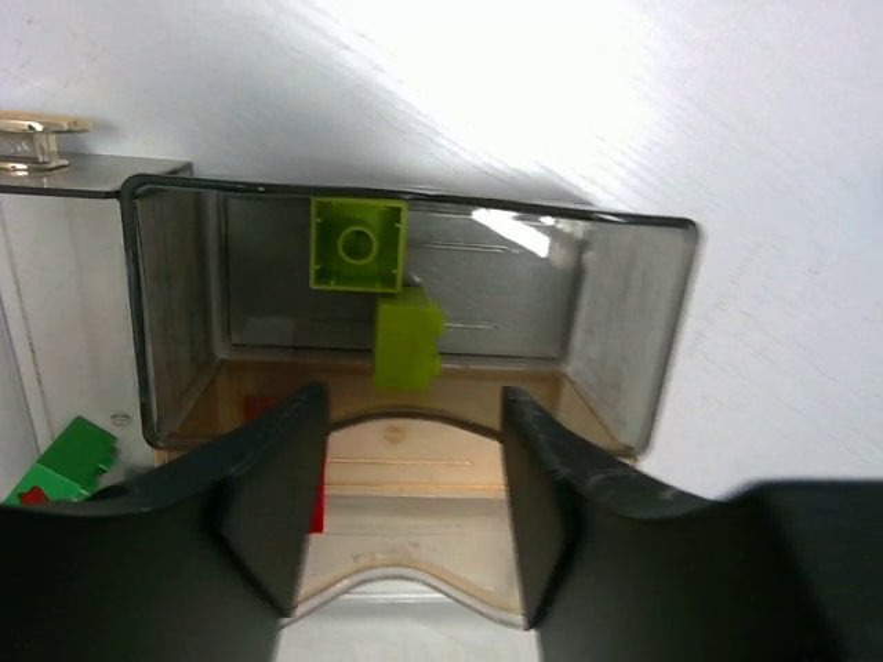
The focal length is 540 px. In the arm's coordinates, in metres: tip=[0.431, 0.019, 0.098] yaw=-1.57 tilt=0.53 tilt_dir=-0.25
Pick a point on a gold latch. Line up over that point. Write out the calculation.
Gold latch: at (29, 148)
Where the gripper would land: (399, 341)
Gap right in the picture ≈ -0.103 m
Gap up in the picture ≈ 0.064 m
Picture right, in the arm's axes = (cos(yaw), sin(yaw)) = (cos(-1.57), sin(-1.57)) = (0.001, -1.000)
Picture up, in the arm's axes = (-sin(yaw), cos(yaw)) = (1.000, 0.001)
Move = gap right · picture right + gap up · picture up = -0.103 · (0.001, -1.000) + 0.064 · (1.000, 0.001) = (0.064, 0.103) m
Target = tip + move = (0.431, 0.019) + (0.064, 0.103) = (0.495, 0.122) m
Distance to move = √(0.064² + 0.103²) = 0.121 m
Lined up already (within 0.02 m)? 0.121 ≥ 0.02, so no
